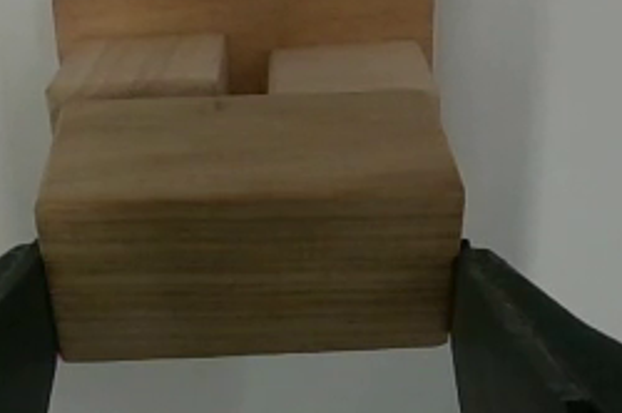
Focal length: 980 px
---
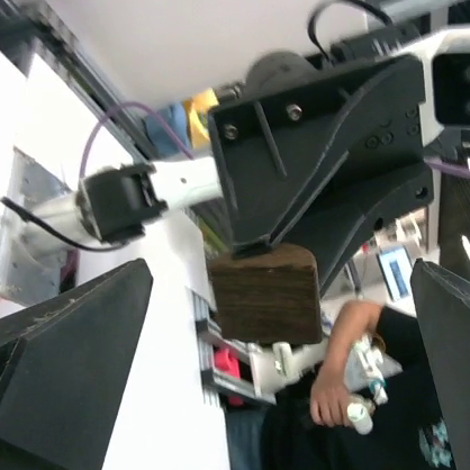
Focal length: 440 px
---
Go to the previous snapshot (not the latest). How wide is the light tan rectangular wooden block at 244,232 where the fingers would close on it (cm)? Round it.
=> 4 cm, roughly.
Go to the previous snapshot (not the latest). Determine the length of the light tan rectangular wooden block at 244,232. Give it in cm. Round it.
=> close to 6 cm
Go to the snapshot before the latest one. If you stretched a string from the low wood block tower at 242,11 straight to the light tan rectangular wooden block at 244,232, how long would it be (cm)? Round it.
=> 6 cm or so.
